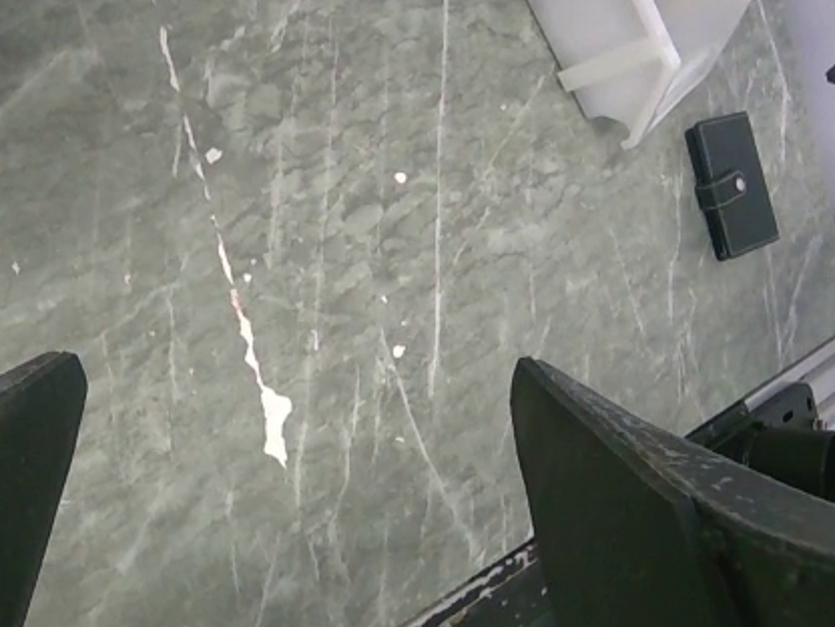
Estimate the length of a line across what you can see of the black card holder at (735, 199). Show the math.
True span ≈ 10.3 cm
Edges: (713, 119), (747, 251)
Span in the image = √((747 − 713)² + (251 − 119)²) = 136 px
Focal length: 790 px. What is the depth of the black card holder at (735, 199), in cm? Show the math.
Distance = focal length × true span ÷ span in the image = 790 × 10.3 ÷ 136 = 59.8 cm
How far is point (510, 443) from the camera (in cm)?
45.8
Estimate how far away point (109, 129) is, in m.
0.348
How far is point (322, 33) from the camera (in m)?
0.416
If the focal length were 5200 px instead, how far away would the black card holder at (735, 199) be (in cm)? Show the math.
Distance = focal length × true span ÷ span in the image = 5200 × 10.3 ÷ 136 = 393.8 cm
